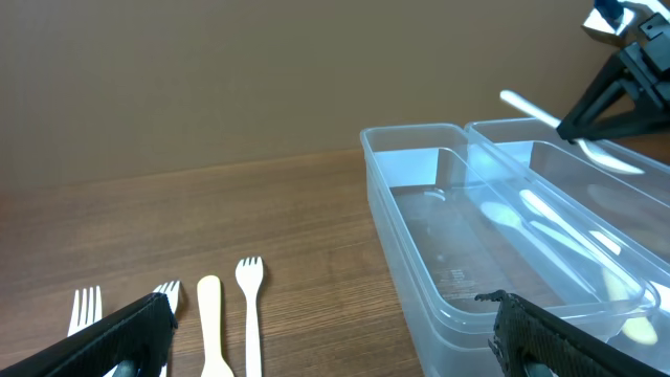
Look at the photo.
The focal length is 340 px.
How much reach is still needed along the approach axis to get level with the thin white plastic utensil at (x=589, y=148) in centimetres? Digits only.
Answer: 25.0
distance from camera to the container at (x=471, y=228) in centimetres? Digits only.
Answer: 41.0
Checking alignment with the thin white plastic utensil at (x=589, y=148): does the arm go left or right?
Answer: right
In which direction and by how much should the end effector translate sideways to align with the container at (x=471, y=228) in centimetres?
Answer: right 16.5
